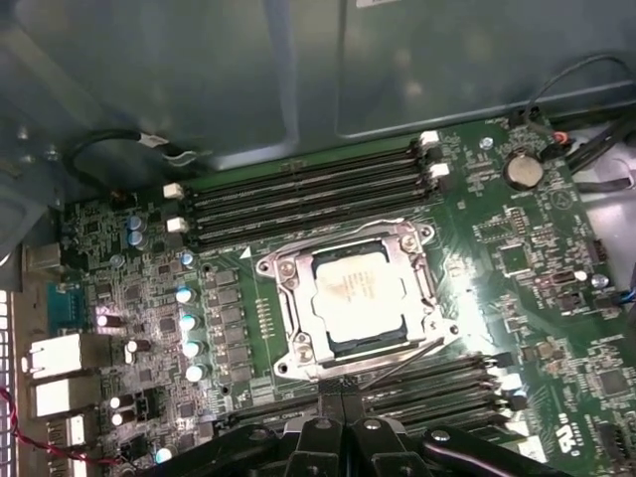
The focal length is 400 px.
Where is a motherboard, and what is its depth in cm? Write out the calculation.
Pixel: (235, 288)
Endpoints: (49, 296), (615, 296)
Apparent size = 615 − 49 = 566 px
Physical size ≈ 30.5 cm
Distance from the camera = focal length × physical size ÷ apparent size = 400 × 30.5 ÷ 566 = 21.6 cm
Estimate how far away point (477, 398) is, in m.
0.200
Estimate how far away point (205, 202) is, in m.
0.231
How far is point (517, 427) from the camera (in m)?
0.182
